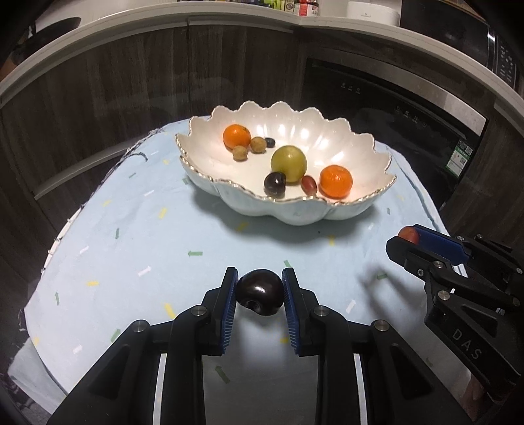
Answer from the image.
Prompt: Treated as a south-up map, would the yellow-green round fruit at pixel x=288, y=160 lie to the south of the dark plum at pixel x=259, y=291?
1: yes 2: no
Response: 1

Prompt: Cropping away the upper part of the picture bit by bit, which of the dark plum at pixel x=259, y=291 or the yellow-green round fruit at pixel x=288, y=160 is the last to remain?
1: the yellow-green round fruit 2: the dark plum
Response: 2

